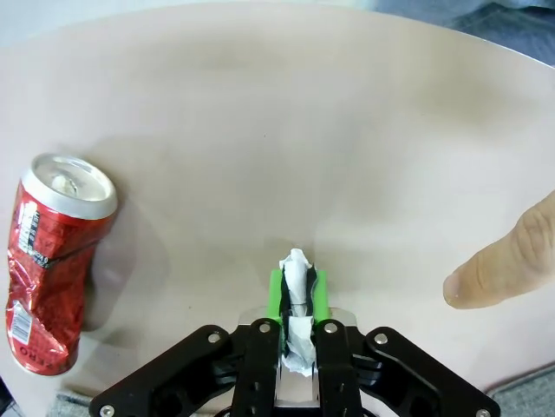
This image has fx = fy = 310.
Input: Is pixel (52, 142) more distant from the camera than 300 millimeters? Write 1 for yes and 0 for no.
Output: 0
Input: Is pixel (477, 50) more distant from the camera than 250 millimeters? Write 1 for yes and 0 for no.
Output: 0
Input: Is pixel (257, 287) more distant from the camera than 110 millimeters? Write 1 for yes and 0 for no.
Output: 1
Input: Is pixel (84, 347) more distant from the camera than 400 millimeters? Write 1 for yes and 0 for no.
Output: 0
Input: Is pixel (412, 275) more distant from the camera than 90 millimeters? Write 1 for yes and 0 for no.
Output: 1
Input: Is pixel (519, 288) more distant from the camera than 200 millimeters? Write 1 for yes and 0 for no.
Output: 0
Input: Where along the depth axis is pixel (409, 192), counting from the camera in mm?
Output: 149 millimeters
